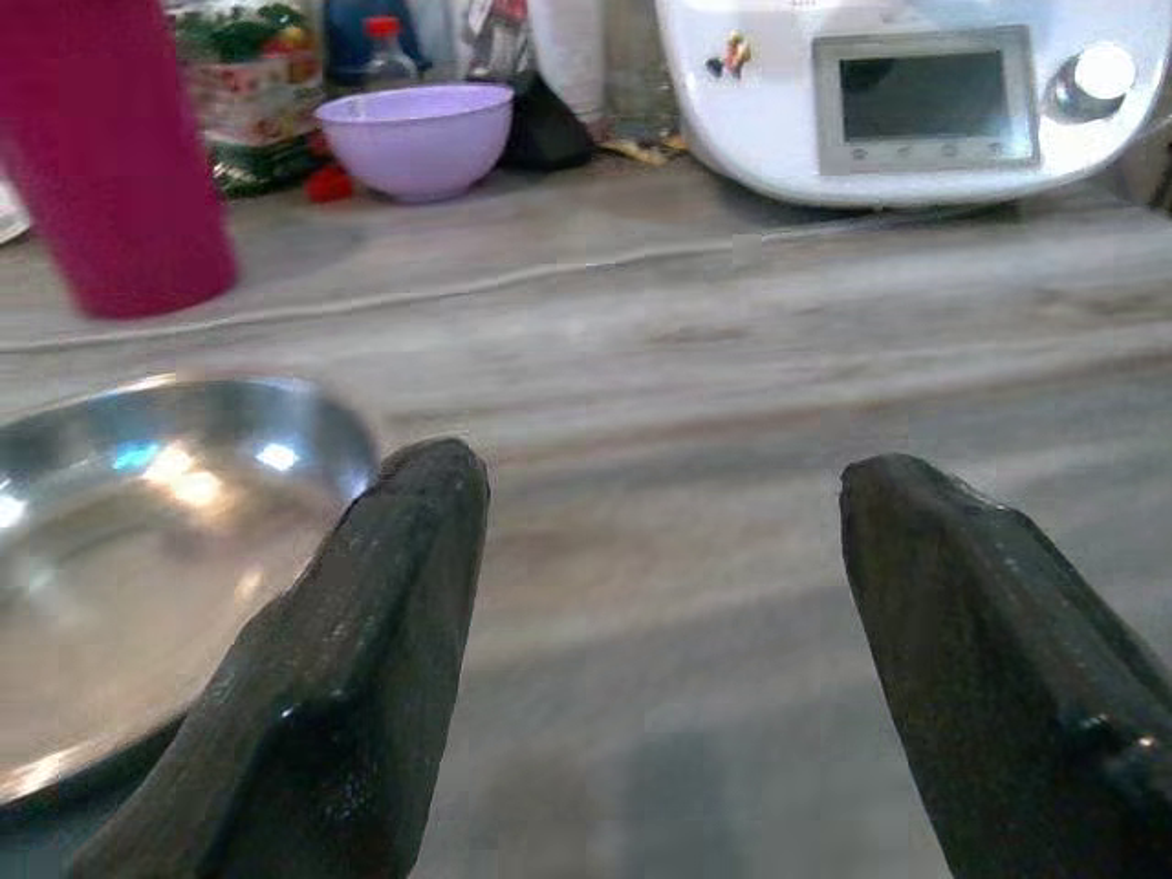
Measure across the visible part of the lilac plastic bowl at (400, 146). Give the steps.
Physical size ~ 12.1 cm
Endpoints: (333, 154), (508, 134)
Apparent size = sqrt((508 - 333)**2 + (154 - 134)**2) = 176 px
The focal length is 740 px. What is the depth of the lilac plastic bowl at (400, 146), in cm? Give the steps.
Distance from the camera = focal length * physical size / apparent size = 740 * 12.1 / 176 = 50.9 cm
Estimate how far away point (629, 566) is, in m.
0.203
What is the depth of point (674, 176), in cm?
55.0
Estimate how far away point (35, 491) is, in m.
0.222
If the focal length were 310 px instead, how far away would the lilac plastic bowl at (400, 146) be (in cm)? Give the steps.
Distance from the camera = focal length * physical size / apparent size = 310 * 12.1 / 176 = 21.3 cm
